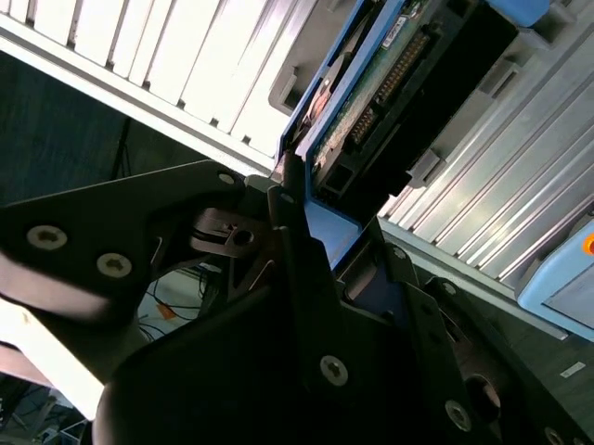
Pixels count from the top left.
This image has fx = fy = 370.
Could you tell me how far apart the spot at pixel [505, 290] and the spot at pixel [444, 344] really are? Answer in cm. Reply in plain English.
Straight line: 51.6 cm.
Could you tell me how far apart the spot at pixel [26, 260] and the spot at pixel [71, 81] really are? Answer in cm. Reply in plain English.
Straight line: 40.3 cm.
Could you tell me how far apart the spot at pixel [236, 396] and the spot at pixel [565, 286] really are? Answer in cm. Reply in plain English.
Straight line: 54.9 cm.
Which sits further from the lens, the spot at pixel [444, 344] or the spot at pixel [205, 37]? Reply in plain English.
My answer is the spot at pixel [205, 37].
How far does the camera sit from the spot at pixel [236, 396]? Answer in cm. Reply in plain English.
Roughly 6.1 cm.
